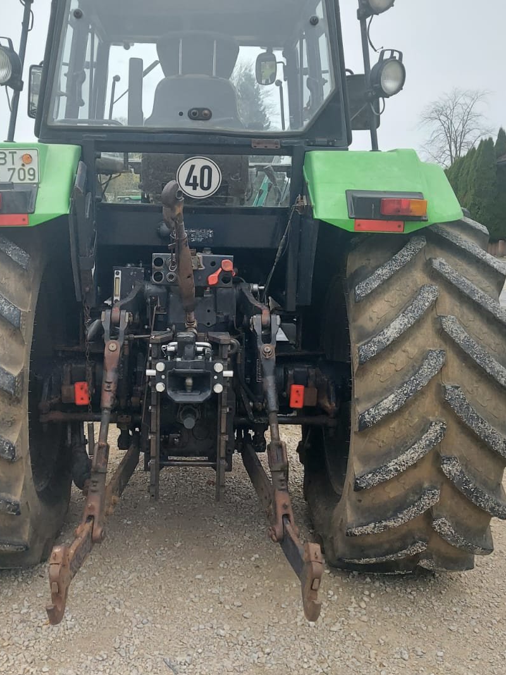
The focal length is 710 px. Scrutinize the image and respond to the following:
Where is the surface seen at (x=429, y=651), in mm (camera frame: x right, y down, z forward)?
(626, 1116, 2640)

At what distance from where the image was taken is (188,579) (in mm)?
3055

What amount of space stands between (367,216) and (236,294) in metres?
0.73

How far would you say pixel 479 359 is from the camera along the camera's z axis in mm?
2689

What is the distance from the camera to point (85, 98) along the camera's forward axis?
3.51 meters

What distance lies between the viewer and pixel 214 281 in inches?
114

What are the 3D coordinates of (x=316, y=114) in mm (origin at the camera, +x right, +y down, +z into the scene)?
(306, -1078, 3417)

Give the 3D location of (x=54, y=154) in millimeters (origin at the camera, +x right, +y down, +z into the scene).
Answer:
(-807, -746, 2827)

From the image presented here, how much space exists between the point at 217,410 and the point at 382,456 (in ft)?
2.18

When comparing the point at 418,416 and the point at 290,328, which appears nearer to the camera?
the point at 418,416

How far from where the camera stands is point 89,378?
3.19 metres

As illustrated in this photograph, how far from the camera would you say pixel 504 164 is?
95.4 feet

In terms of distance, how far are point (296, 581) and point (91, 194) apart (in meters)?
1.86

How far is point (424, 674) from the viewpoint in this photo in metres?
2.51

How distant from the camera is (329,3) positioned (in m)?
3.45

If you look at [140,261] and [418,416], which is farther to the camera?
[140,261]

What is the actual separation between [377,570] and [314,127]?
201cm

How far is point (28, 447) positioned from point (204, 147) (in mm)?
1478

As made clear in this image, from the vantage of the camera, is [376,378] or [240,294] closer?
[376,378]

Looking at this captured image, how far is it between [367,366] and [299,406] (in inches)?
24.6

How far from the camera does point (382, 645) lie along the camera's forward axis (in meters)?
2.66
